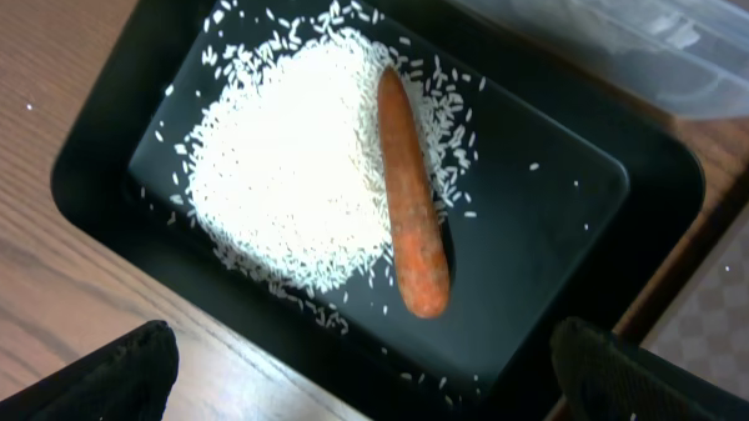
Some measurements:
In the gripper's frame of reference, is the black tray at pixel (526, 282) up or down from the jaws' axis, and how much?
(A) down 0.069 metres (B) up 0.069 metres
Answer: A
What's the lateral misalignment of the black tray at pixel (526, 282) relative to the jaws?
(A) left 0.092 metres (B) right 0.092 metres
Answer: B
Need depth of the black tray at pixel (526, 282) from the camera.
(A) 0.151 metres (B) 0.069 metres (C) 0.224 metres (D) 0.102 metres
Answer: C
